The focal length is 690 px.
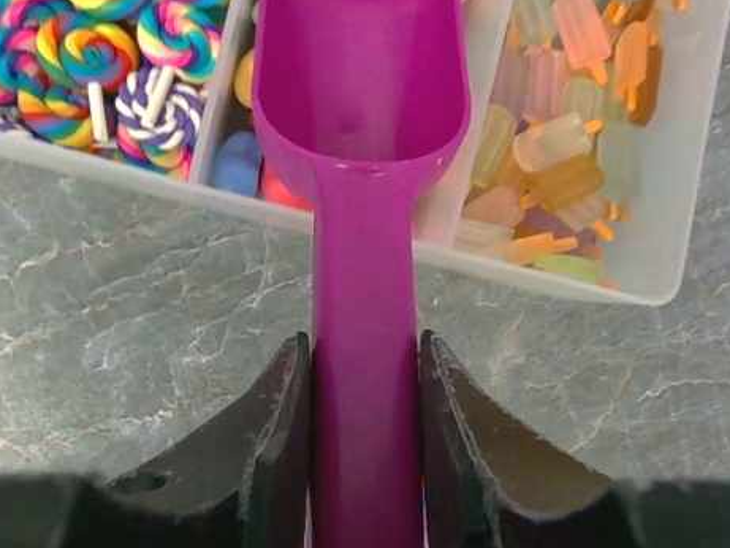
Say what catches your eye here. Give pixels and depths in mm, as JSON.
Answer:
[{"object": "purple scoop", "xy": [361, 51], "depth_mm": 210}, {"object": "divided tray", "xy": [699, 130], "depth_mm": 210}]

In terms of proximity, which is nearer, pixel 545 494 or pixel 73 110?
pixel 545 494

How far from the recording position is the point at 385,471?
0.422 feet

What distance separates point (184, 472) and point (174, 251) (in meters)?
0.163

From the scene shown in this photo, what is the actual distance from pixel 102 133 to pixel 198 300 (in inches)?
2.52

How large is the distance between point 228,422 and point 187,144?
0.127 meters

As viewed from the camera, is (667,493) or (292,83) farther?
(292,83)

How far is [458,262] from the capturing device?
0.205 metres

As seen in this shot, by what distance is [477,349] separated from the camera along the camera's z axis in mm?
251

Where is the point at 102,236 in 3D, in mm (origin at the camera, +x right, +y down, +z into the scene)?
(-87, -12, 228)

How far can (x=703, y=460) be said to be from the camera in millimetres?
267

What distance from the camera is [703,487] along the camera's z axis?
0.110ft

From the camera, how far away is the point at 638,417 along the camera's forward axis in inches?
10.33

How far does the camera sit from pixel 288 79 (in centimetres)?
20.1

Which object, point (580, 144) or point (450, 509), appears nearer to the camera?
point (450, 509)

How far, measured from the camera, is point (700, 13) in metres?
0.217

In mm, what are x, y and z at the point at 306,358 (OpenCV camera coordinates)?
(-11, 16, 131)

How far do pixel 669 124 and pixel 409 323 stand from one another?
0.447 feet
